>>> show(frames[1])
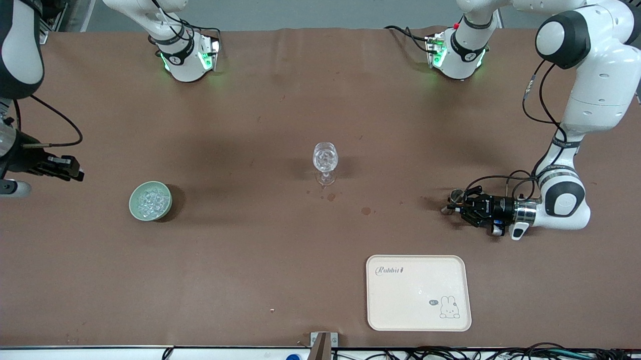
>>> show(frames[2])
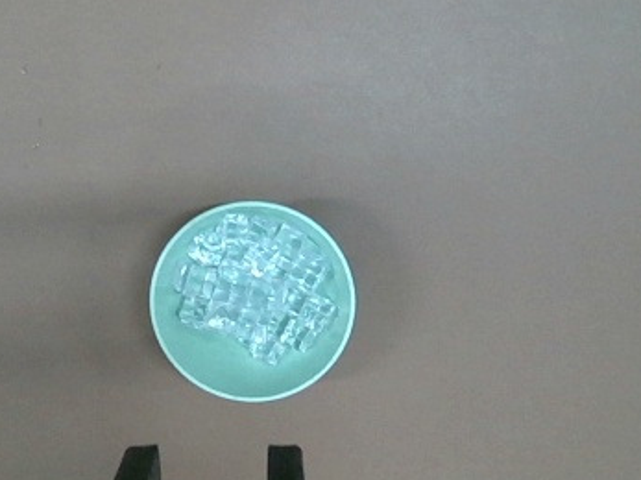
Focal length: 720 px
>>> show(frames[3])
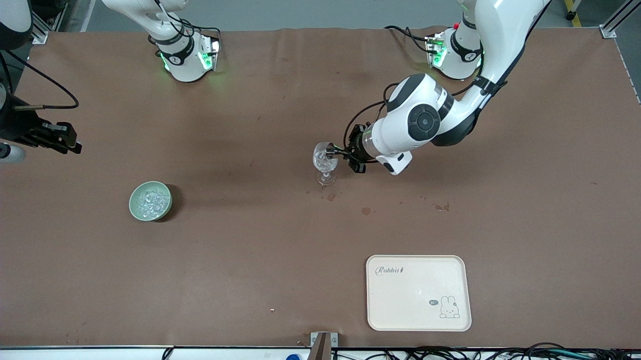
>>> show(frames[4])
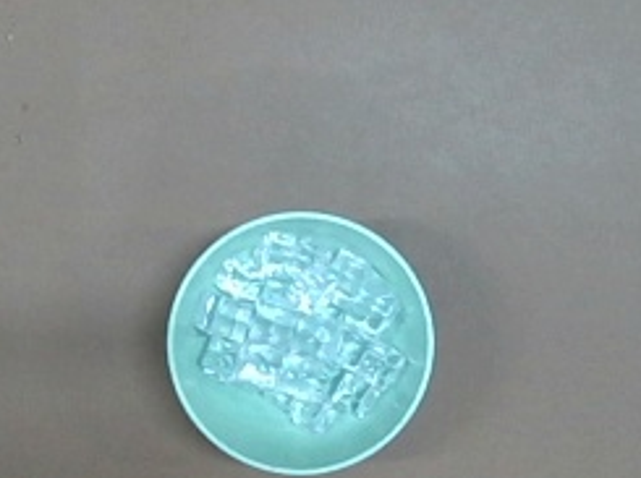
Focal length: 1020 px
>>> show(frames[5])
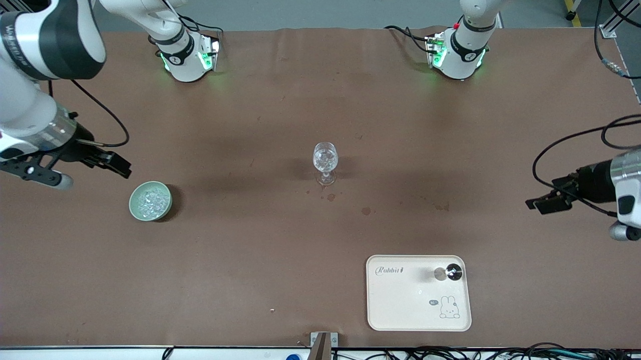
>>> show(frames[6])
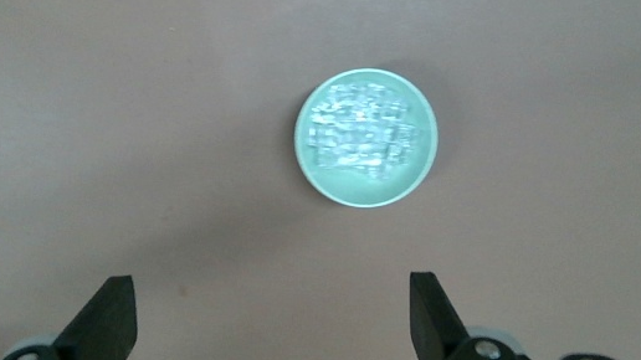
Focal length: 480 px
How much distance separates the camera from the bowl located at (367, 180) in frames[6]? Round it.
It's roughly 49 cm from the lens.

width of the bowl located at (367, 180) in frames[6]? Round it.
About 14 cm across.

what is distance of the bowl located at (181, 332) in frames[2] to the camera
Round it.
That's 48 cm.

